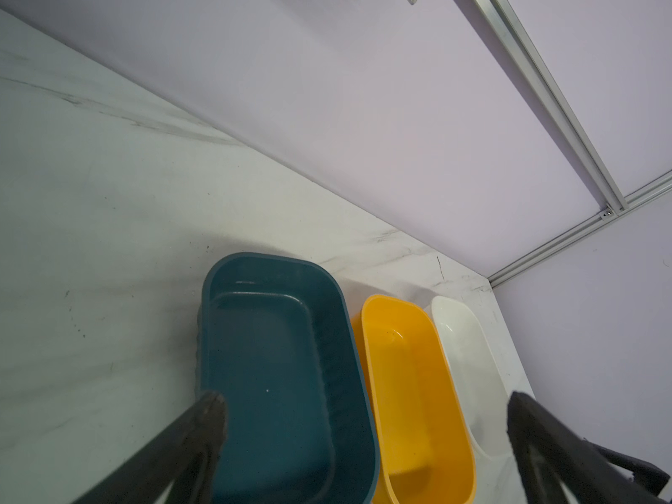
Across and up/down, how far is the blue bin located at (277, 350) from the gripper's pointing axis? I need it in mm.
106 mm left, 165 mm down

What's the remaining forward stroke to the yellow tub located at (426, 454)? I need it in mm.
~176 mm

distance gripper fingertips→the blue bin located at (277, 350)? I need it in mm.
~273 mm

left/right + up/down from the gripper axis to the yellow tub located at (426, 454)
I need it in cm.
8.3 cm right, 33.8 cm down

